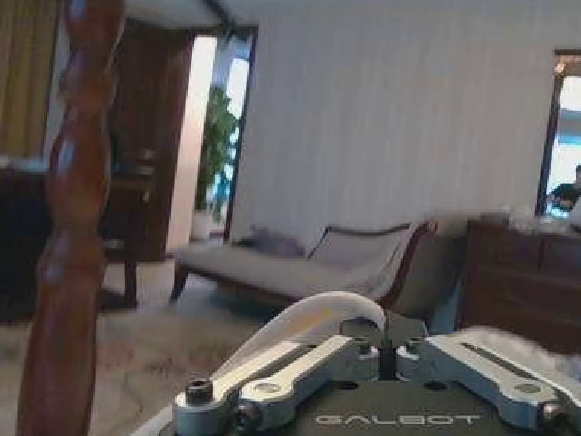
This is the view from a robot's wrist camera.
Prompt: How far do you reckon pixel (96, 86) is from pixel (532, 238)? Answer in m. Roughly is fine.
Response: 2.5 metres

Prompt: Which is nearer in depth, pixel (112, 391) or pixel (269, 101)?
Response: pixel (112, 391)

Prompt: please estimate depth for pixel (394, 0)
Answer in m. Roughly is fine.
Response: 3.9 metres

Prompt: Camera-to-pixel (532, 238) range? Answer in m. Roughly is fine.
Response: 2.9 metres

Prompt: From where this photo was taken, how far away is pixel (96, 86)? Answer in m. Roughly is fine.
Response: 0.8 metres

